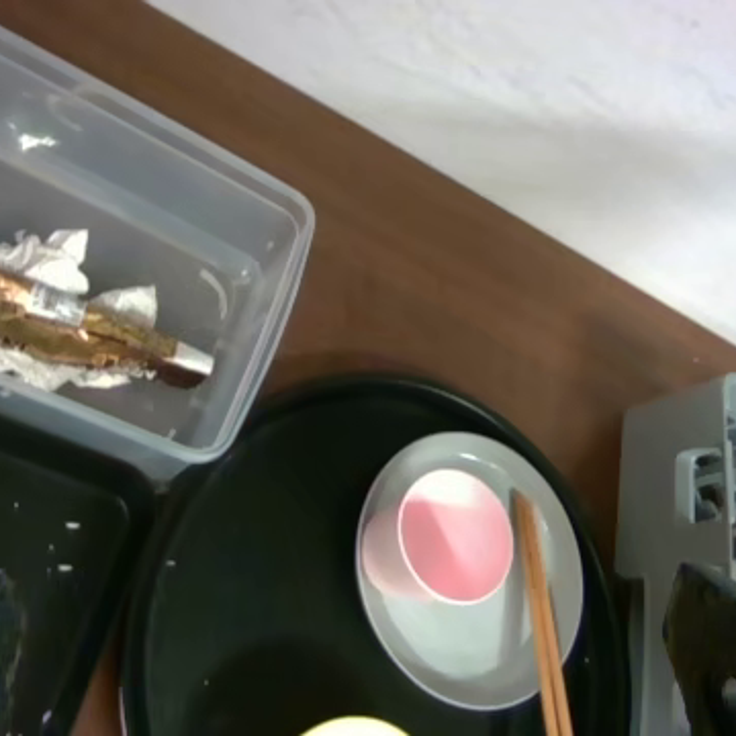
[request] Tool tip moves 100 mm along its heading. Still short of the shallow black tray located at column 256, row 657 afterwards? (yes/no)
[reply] yes
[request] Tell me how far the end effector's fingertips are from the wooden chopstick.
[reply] The fingertips are 438 mm from the wooden chopstick.
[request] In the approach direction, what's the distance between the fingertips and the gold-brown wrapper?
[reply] Still 272 mm.
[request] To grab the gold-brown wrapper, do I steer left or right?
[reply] Left!
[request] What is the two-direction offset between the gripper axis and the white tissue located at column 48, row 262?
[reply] Move the gripper 176 mm left and 40 mm down.
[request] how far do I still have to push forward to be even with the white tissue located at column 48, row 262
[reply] 298 mm from the fingertips.
